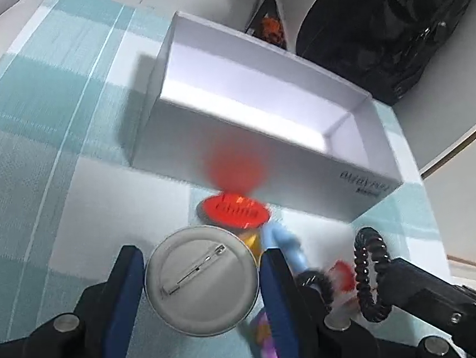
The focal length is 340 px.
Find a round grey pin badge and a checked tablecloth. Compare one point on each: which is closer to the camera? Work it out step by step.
Round grey pin badge: at (200, 281), depth: about 12.3 cm
Checked tablecloth: at (5, 206), depth: about 16.6 cm
Depths: 12.3 < 16.6
Closer to the camera: round grey pin badge
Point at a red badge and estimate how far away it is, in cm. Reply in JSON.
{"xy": [233, 210], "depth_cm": 20.6}
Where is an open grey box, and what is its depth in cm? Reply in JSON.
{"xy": [256, 140], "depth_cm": 18.7}
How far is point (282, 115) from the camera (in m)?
0.294
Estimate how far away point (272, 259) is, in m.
0.108
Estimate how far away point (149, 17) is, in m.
0.317
